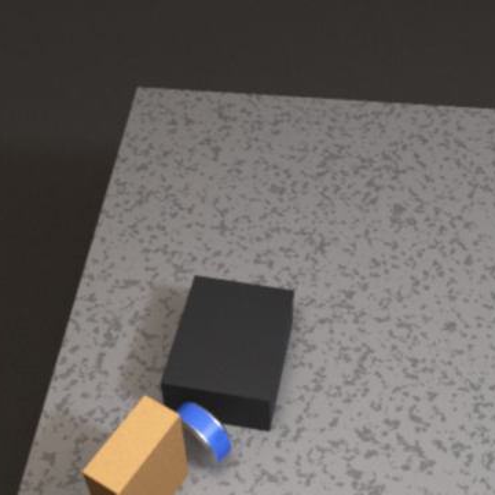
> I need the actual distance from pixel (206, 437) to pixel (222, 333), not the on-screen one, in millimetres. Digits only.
152
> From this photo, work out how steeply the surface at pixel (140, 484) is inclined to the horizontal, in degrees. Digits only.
90
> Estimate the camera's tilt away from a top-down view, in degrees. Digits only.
41
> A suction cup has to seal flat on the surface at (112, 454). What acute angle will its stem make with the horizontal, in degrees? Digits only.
90
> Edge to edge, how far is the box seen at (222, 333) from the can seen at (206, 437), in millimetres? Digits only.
8
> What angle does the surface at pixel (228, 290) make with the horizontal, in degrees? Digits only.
0
